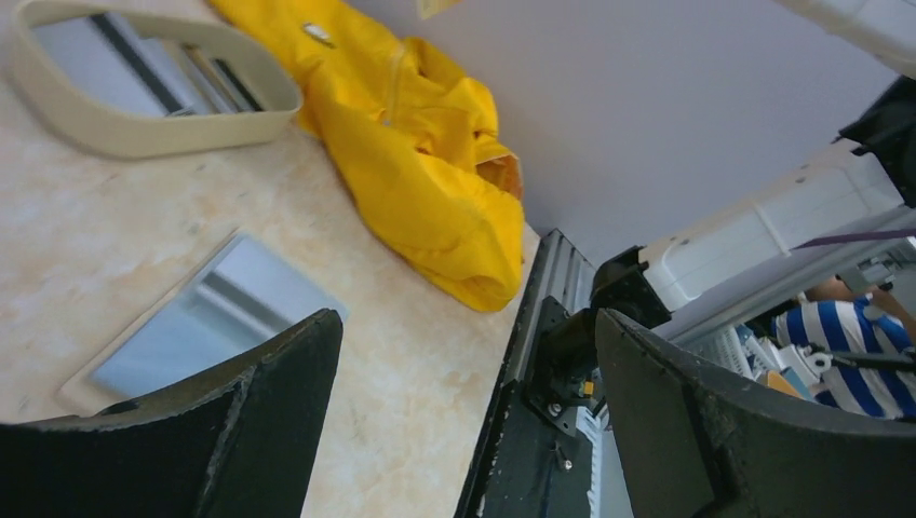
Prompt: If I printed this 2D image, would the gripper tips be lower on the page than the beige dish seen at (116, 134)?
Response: yes

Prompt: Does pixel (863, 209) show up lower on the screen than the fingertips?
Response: no

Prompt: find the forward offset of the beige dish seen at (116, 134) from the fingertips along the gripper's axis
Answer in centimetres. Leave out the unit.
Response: 15.9

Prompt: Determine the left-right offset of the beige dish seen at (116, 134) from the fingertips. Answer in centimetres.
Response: left by 21.5

